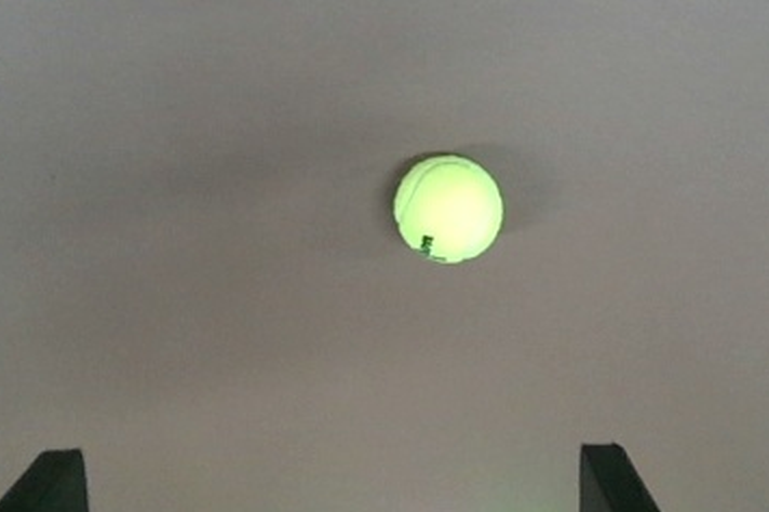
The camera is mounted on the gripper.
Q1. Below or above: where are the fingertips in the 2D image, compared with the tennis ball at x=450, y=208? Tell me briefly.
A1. In the 2D image, the fingertips are below the tennis ball at x=450, y=208.

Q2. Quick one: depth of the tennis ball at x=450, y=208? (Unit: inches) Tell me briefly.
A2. It's about 19.8 in away.

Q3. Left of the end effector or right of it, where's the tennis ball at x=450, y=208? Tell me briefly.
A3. Right, no doubt.

